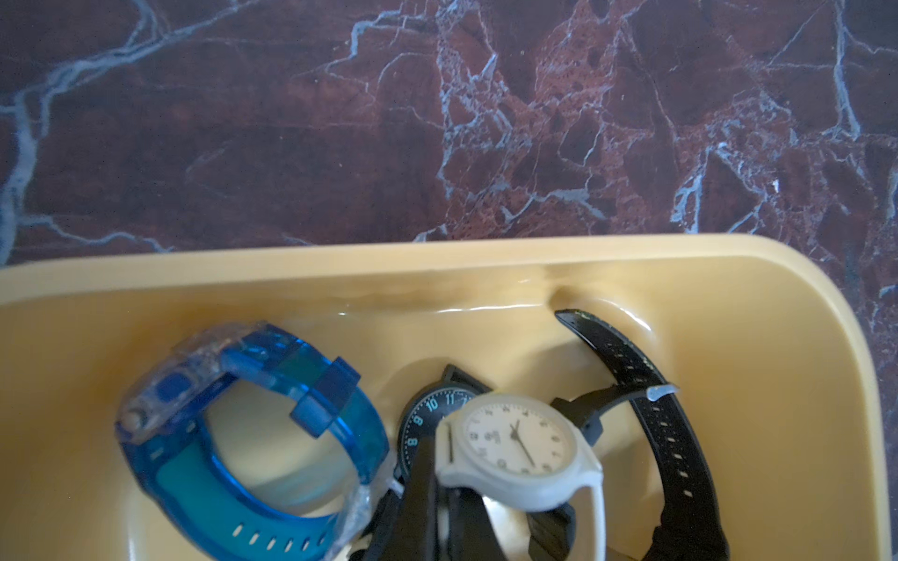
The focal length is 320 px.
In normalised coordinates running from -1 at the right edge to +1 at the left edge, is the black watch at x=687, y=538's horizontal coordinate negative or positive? negative
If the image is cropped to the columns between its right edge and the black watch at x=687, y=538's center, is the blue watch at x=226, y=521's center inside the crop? no
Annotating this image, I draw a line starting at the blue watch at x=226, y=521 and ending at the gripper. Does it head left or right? right
